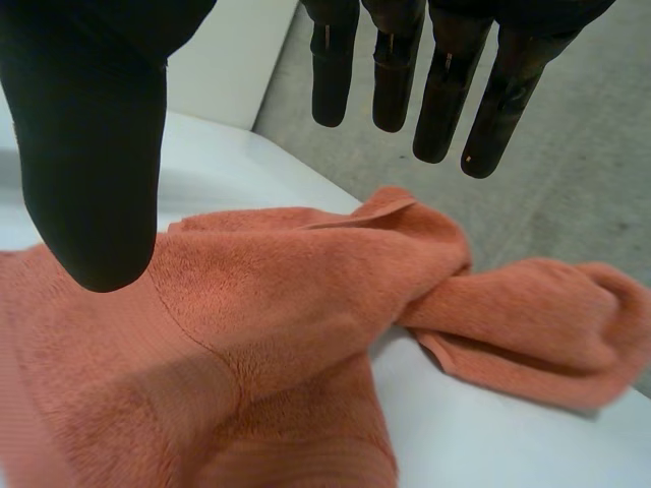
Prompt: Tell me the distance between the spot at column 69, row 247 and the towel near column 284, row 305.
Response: Around 16cm.

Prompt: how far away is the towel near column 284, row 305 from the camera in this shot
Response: Around 22cm.

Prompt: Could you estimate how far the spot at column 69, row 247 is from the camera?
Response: Around 8cm.

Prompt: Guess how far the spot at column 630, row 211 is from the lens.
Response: Around 46cm.

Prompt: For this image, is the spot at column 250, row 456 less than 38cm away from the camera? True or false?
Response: True.

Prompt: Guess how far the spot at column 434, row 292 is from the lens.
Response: Around 30cm.

